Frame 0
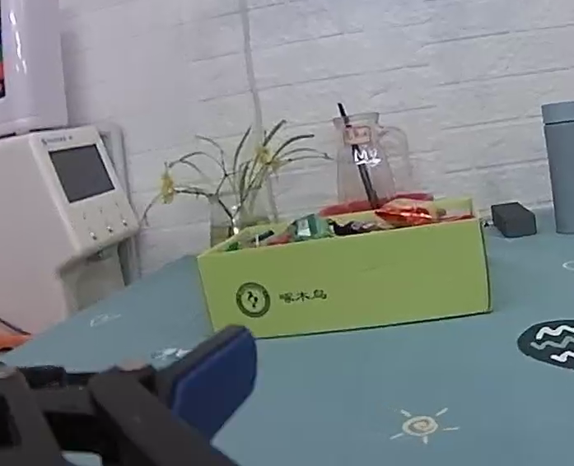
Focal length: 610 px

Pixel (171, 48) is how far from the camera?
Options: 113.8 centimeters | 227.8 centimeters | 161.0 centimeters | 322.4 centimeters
113.8 centimeters
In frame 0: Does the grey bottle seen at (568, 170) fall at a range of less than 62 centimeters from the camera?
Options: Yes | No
No
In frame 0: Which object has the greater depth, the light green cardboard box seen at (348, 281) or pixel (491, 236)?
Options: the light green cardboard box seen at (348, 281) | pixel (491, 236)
pixel (491, 236)
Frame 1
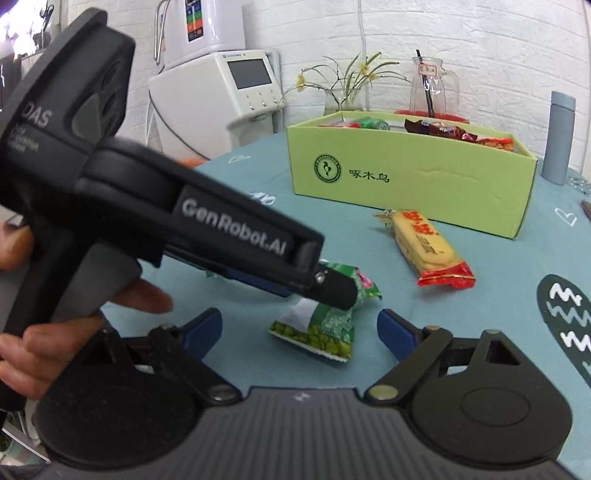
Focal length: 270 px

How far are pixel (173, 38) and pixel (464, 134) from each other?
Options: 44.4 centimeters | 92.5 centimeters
92.5 centimeters
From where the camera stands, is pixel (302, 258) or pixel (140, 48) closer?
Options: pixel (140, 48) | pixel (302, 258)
pixel (302, 258)
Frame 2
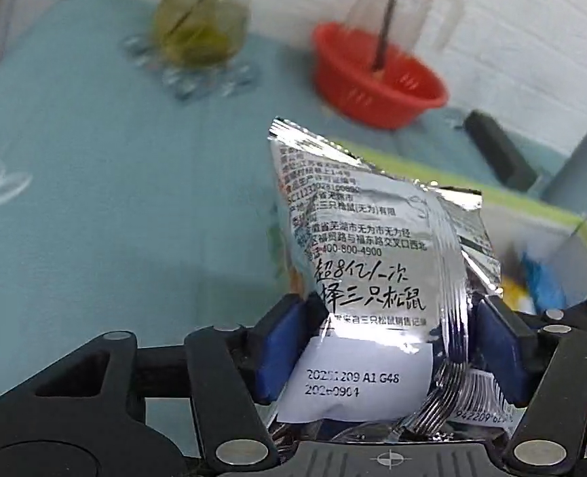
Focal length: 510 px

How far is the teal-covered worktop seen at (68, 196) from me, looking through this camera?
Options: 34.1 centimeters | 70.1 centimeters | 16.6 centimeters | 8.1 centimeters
34.1 centimeters
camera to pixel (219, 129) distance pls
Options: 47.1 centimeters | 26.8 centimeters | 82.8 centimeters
47.1 centimeters
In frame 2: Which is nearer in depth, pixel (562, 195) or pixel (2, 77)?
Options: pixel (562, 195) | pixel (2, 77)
pixel (2, 77)
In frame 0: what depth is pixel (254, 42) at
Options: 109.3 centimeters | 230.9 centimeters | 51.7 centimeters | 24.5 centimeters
109.3 centimeters
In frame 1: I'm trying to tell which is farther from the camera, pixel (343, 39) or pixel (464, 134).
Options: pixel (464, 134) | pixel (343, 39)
pixel (343, 39)
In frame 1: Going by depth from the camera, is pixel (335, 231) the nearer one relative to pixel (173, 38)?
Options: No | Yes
Yes
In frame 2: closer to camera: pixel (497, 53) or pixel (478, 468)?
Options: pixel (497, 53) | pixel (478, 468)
pixel (478, 468)
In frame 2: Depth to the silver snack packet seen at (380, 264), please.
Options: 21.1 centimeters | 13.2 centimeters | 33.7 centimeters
13.2 centimeters
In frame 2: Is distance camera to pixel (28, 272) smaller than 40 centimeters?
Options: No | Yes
Yes
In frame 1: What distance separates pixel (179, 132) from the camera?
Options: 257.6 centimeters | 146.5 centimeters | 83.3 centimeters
83.3 centimeters
